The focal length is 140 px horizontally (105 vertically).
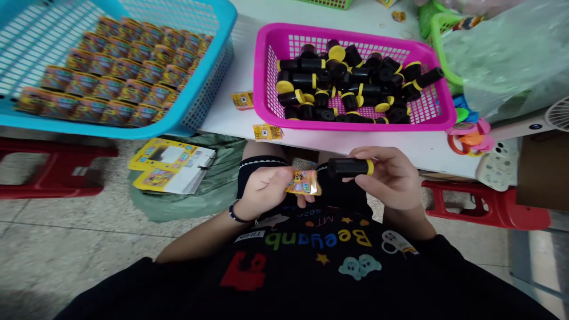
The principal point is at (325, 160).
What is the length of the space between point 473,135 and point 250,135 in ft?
1.697

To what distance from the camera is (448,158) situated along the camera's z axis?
13.69 inches

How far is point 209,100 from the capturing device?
0.852 feet

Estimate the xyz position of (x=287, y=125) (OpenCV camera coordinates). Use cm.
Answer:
(-5.5, -6.7, 20.4)

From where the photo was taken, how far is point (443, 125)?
0.249 m

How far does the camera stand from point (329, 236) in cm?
22.8

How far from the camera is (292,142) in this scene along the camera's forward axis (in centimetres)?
28.9

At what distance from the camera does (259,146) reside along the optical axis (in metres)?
0.499

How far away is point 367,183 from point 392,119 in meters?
0.230

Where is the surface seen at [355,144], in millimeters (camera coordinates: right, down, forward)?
(67, -48, 322)

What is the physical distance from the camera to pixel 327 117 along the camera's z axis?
0.854ft

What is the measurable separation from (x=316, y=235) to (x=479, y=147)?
0.451 metres

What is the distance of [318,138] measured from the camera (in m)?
0.304

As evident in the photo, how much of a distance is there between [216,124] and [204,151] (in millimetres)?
538

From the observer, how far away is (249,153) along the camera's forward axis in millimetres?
491

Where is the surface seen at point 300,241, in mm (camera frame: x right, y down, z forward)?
(-37, 159, 210)

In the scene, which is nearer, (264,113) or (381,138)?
(264,113)

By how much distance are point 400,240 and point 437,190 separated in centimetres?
113.5

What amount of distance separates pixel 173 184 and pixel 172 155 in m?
0.176
